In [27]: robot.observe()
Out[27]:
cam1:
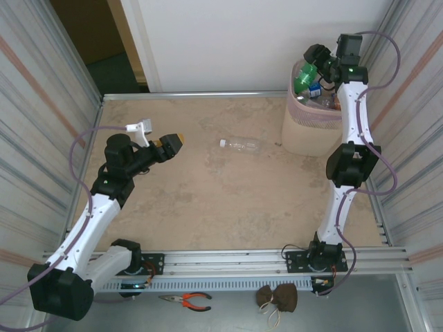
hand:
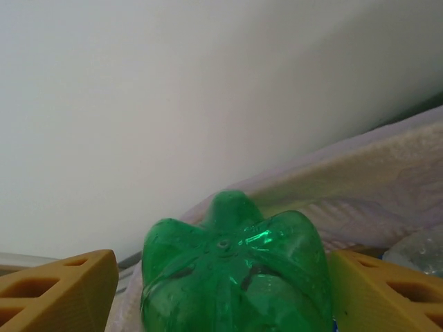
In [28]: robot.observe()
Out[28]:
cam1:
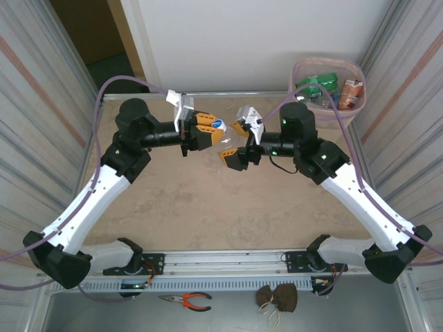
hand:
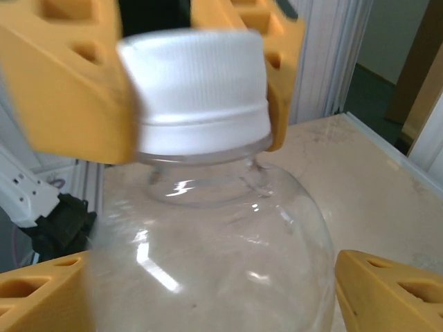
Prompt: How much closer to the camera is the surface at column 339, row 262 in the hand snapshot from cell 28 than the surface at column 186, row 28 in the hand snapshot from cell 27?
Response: 6.5 in.

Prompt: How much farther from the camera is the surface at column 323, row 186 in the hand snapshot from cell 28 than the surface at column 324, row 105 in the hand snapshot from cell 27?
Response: 9.7 in.

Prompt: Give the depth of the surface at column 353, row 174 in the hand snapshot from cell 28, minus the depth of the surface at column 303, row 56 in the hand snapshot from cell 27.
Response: 13.4 in.

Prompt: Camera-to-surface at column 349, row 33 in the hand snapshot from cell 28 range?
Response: 28.4 in.

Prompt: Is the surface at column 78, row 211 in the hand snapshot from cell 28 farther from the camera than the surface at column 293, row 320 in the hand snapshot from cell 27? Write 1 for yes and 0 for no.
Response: 1

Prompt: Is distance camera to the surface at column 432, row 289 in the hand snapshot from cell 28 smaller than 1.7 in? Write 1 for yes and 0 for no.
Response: 0

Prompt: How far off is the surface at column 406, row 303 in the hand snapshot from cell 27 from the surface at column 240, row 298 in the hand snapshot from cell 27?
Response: 1.6 in.

